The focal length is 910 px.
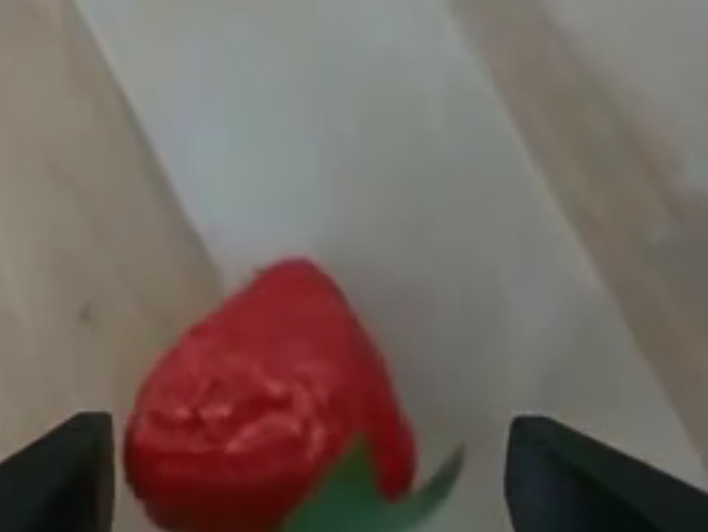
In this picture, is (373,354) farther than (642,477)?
Yes

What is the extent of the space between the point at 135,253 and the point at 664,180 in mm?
71

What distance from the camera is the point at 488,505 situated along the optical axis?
0.393 feet

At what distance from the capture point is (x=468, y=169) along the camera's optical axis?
0.12 meters

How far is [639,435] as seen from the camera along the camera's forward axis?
0.12m

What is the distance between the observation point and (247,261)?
117mm

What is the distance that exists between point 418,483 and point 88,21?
74 mm

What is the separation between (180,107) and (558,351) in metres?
0.06

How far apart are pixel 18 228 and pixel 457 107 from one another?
60 mm

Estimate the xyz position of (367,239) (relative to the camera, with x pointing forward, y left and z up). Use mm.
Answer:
(120, -1, 3)

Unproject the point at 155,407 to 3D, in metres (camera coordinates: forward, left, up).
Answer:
(0.104, 0.023, -0.017)

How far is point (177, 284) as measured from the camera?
4.55 inches

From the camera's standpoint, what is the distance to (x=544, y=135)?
12.6cm

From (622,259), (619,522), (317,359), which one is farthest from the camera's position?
(622,259)

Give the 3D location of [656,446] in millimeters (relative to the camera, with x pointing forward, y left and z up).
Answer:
(124, -39, -24)

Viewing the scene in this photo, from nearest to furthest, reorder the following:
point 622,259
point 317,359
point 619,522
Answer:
point 619,522, point 317,359, point 622,259

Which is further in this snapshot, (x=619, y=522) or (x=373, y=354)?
(x=373, y=354)

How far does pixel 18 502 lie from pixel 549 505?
54 mm

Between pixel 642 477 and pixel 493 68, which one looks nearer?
pixel 642 477

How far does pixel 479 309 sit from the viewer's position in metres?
0.12

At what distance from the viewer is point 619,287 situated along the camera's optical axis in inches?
4.94

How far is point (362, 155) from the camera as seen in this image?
121 mm
